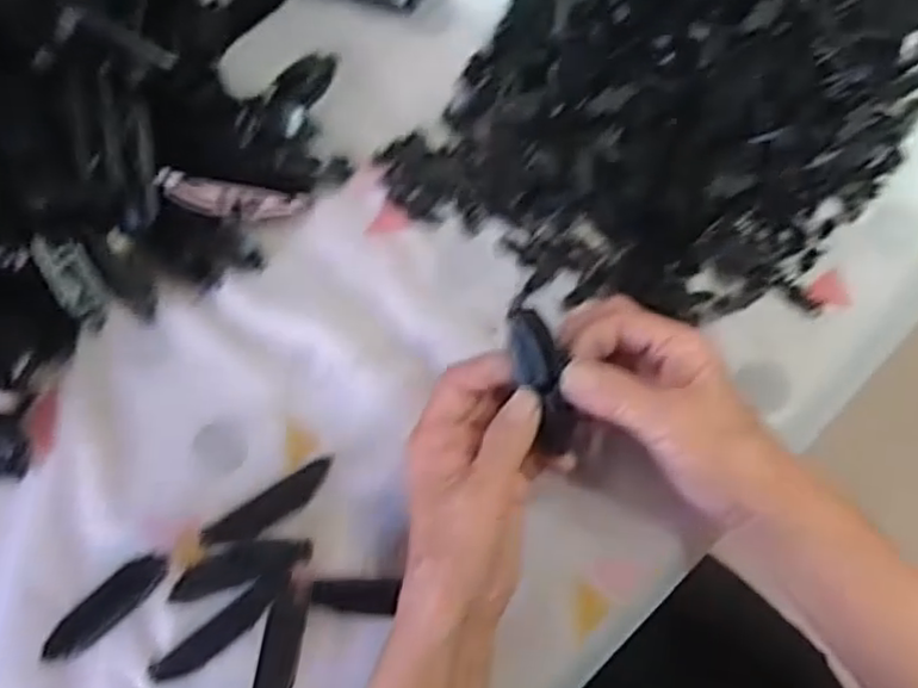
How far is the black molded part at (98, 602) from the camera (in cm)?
44.3
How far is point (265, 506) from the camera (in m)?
0.448
